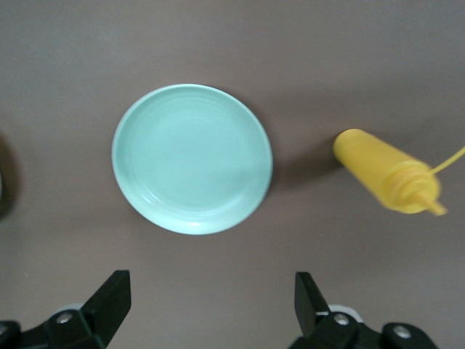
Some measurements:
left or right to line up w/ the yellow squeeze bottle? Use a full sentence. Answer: Relative to the gripper, the yellow squeeze bottle is on the right.
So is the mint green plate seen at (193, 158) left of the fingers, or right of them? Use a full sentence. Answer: With the gripper as reference, the mint green plate sits to the left.
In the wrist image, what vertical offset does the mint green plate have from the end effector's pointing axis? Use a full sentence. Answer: For the arm to point straight at the mint green plate, its up/down shift in the gripper's own frame is 0.057 meters up.
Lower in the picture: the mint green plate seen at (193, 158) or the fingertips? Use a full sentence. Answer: In the picture, the fingertips appear lower than the mint green plate seen at (193, 158).
